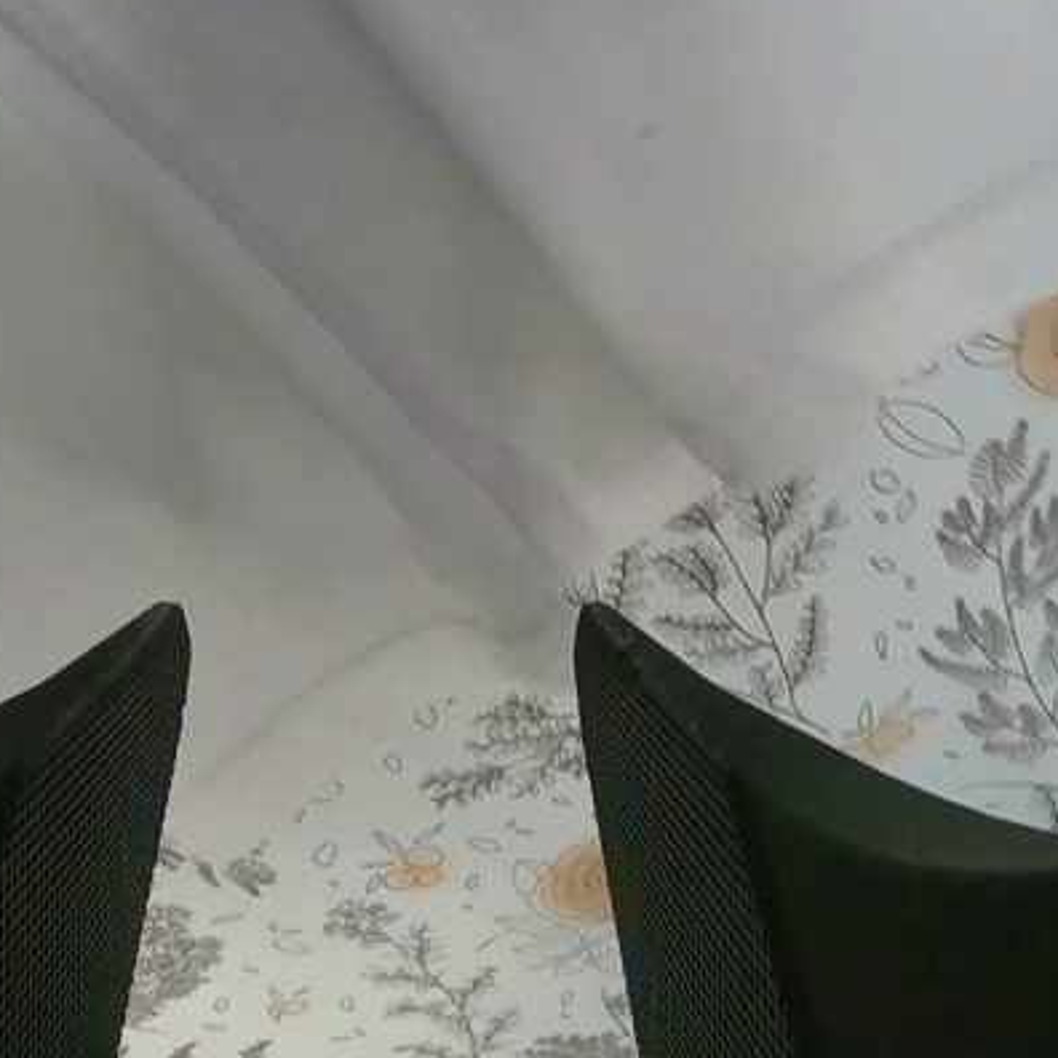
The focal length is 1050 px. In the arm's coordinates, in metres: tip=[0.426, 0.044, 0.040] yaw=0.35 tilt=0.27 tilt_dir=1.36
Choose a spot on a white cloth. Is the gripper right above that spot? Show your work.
White cloth: at (22, 279)
Where the gripper would land: (356, 510)
Error right in the picture ≈ -0.044 m
Error up in the picture ≈ 0.044 m
Picture right, in the arm's axes = (cos(yaw), sin(yaw)) = (cos(0.35), sin(0.35)) = (0.939, 0.343)
Picture up, in the arm's axes = (-sin(yaw), cos(yaw)) = (-0.343, 0.939)
Move = error right × picture right + error up × picture up = -0.044 × (0.939, 0.343) + 0.044 × (-0.343, 0.939) = (-0.056, 0.026) m
Target = tip + move = (0.426, 0.044) + (-0.056, 0.026) = (0.370, 0.070) m
Distance to move = √((-0.056)² + 0.026²) = 0.062 m
Lined up (within 0.02 m)? 0.062 ≥ 0.02, so no
